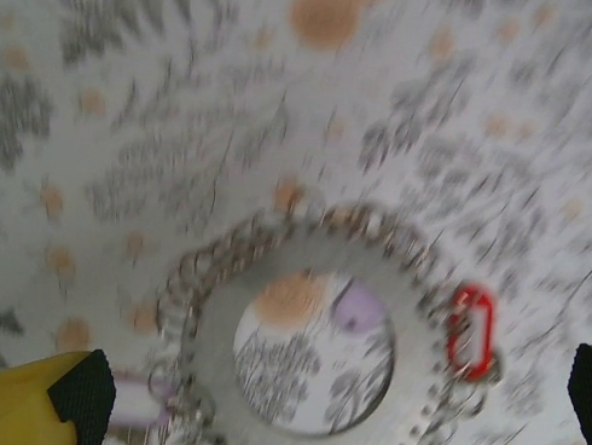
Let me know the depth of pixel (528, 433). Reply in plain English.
Somewhere near 245 mm.

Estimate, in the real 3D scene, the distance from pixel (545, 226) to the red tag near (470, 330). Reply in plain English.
Estimated: 77 mm.

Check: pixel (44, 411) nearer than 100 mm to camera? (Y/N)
Y

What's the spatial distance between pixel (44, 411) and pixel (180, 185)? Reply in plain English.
Approximately 207 mm.

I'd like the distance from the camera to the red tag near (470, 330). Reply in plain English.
That's 256 mm.

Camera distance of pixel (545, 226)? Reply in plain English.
267 mm from the camera.

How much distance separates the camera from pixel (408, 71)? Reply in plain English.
Looks like 289 mm.

